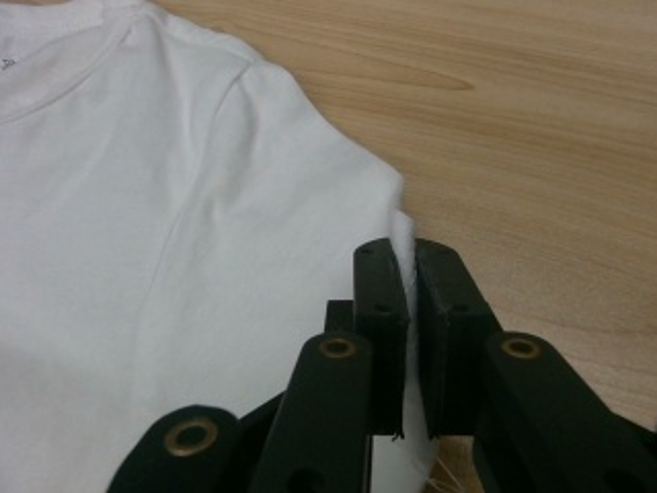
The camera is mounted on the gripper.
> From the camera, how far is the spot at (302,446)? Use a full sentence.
The distance from the camera to the spot at (302,446) comes out to 5.3 cm.
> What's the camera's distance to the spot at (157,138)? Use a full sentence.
The spot at (157,138) appears at a camera distance of 15.1 cm.
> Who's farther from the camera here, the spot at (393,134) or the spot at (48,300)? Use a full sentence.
Of the spot at (393,134) and the spot at (48,300), the one with the larger depth is the spot at (393,134).
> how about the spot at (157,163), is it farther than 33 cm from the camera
no
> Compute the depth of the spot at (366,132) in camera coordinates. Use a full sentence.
Measured from the camera, the spot at (366,132) is 15.0 cm away.
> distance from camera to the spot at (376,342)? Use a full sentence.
The estimated depth of the spot at (376,342) from the camera is 7.5 cm.
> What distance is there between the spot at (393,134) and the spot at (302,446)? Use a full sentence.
The distance separating the spot at (393,134) and the spot at (302,446) is roughly 11.5 cm.
